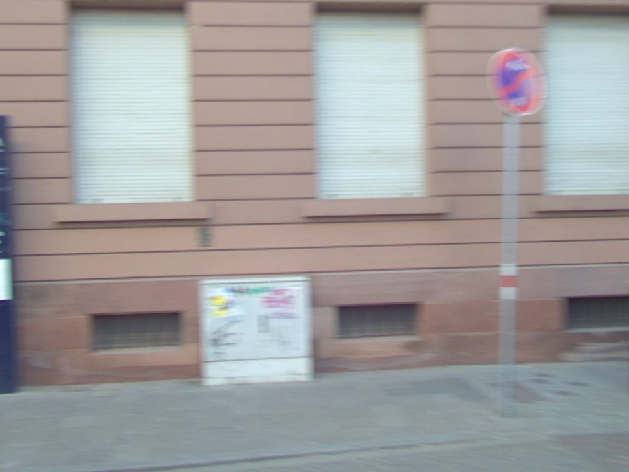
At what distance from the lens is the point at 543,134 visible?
24.8 feet

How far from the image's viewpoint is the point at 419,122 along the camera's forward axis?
7.53 metres

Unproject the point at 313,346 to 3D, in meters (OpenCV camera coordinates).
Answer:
(-0.02, 1.17, 7.04)

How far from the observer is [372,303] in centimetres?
719

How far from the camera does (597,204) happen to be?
24.6 ft

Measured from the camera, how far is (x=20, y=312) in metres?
6.77

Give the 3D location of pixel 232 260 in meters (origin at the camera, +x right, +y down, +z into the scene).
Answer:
(-0.90, 0.26, 7.07)

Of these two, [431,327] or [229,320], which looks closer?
[229,320]

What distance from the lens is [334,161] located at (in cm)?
742

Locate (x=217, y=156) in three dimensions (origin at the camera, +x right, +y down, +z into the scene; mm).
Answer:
(-1065, -844, 7067)

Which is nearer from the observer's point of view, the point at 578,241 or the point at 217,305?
the point at 217,305

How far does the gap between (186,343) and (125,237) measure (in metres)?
1.29

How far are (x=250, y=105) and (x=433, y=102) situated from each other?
2066 mm

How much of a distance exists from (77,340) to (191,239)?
1572 millimetres

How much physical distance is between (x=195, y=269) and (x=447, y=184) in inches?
117

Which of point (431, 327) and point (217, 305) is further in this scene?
point (431, 327)

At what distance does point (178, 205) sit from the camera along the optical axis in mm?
6963

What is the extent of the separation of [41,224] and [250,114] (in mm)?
2514

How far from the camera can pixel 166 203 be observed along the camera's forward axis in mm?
6935

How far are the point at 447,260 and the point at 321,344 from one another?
1.70m

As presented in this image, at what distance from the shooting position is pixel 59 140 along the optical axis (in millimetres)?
6859
